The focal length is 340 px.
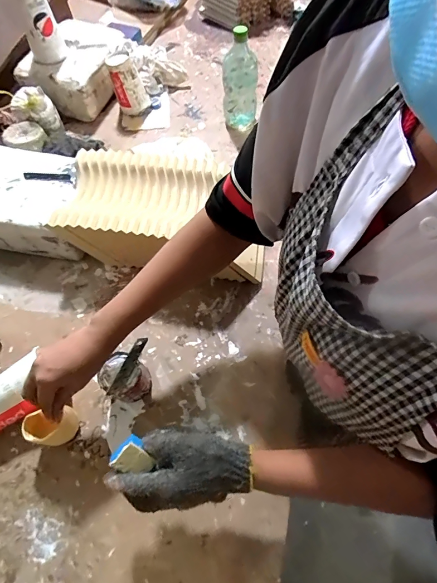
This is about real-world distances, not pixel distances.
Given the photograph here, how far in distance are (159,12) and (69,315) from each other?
1086 millimetres

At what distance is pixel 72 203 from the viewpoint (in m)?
0.633

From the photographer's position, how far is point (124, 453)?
0.398 metres

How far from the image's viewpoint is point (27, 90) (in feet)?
2.521

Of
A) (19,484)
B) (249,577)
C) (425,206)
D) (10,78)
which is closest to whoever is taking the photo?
(425,206)

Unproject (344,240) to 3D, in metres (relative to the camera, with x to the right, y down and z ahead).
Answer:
(0.094, -0.038, 0.254)

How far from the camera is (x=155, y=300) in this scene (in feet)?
1.517

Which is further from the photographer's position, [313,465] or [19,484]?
[19,484]

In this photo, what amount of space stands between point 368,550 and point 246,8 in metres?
1.860

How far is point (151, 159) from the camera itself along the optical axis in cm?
68.7

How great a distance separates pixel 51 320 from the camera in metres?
0.633

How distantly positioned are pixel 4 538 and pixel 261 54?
130.8cm

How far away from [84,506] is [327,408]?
0.375 meters

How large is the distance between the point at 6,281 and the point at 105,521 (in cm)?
47.9

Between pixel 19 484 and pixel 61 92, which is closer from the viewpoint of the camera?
pixel 19 484

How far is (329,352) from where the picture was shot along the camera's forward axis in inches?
12.43

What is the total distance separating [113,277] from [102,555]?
44.3 cm

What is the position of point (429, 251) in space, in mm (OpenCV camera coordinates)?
(129, -25, 209)

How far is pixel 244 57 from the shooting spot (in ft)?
2.477

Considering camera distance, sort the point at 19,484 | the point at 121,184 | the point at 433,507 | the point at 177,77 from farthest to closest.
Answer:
the point at 177,77
the point at 121,184
the point at 19,484
the point at 433,507

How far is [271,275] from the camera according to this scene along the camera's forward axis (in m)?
0.653

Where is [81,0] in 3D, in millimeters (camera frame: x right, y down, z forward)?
(-465, -987, 1159)

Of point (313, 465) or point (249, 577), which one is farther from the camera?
point (249, 577)
